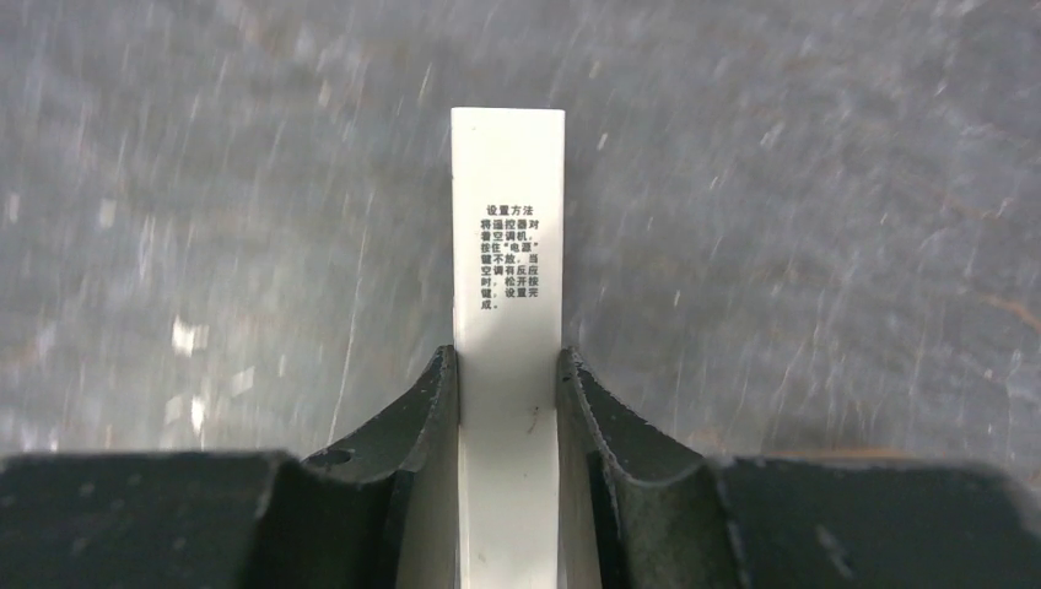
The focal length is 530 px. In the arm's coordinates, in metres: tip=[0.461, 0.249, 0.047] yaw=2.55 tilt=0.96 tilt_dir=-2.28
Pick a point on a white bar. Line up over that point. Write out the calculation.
White bar: pixel (507, 141)
Where the gripper would land: (512, 355)
Offset right in the image ≈ -0.004 m
Offset up in the image ≈ 0.054 m
Image right, in the arm's axes = (cos(yaw), sin(yaw)) = (cos(2.55), sin(2.55)) = (-0.830, 0.558)
Image up, in the arm's axes = (-sin(yaw), cos(yaw)) = (-0.558, -0.830)
Move = offset right · image right + offset up · image up = -0.004 · (-0.830, 0.558) + 0.054 · (-0.558, -0.830) = (-0.027, -0.047) m
New position = tip + move = (0.461, 0.249) + (-0.027, -0.047) = (0.434, 0.202) m
Distance to move = √((-0.027)² + (-0.047)²) = 0.054 m
Lined up to begin with (within 0.02 m)? 0.054 ≥ 0.02, so no
